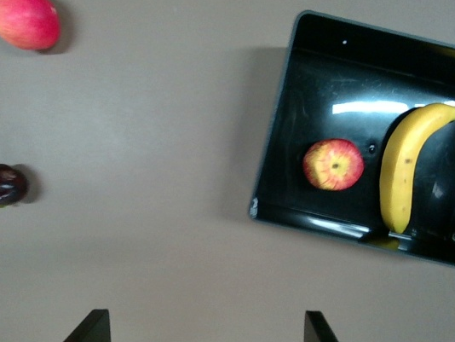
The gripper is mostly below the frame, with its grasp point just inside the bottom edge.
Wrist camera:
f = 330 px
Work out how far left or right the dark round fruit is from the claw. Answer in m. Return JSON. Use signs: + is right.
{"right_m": -0.306}

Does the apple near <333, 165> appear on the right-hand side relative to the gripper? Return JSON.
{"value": true}

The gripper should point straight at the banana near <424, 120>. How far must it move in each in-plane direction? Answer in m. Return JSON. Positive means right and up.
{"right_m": 0.270, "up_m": 0.147}

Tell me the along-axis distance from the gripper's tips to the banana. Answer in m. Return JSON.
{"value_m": 0.282}

